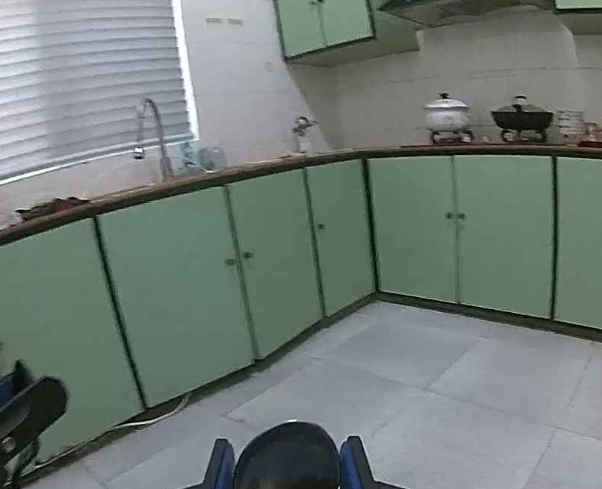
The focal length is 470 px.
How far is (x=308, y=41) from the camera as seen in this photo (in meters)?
2.434

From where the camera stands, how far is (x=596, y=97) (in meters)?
1.848

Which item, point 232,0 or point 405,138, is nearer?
point 232,0

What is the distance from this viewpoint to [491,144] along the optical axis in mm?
1861

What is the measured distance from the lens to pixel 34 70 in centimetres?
161.4

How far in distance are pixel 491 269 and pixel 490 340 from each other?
1.069 ft

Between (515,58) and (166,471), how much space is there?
239.9 cm

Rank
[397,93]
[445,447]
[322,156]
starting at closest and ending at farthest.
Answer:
[445,447]
[322,156]
[397,93]

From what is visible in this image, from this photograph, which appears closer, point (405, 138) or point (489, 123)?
point (489, 123)

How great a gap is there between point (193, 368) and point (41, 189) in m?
0.957

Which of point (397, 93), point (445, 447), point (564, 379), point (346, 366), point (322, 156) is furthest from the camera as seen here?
point (397, 93)

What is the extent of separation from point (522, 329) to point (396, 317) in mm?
609

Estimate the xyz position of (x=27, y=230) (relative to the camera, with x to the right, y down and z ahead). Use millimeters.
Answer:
(-778, -70, 1170)

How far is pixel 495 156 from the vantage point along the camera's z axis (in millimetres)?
1798

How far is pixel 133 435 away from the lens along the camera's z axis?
1.402 m

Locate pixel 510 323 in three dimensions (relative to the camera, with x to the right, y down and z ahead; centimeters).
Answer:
(94.6, 32.2, 192.3)

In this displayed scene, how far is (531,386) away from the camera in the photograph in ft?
4.589

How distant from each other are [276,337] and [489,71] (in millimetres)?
1754

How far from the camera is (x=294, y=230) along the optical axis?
1.924m

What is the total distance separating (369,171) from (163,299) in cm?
124.0

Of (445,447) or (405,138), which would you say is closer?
(445,447)

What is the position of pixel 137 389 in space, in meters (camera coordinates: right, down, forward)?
(-0.551, 0.473, 1.434)

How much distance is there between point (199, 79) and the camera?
2206 mm
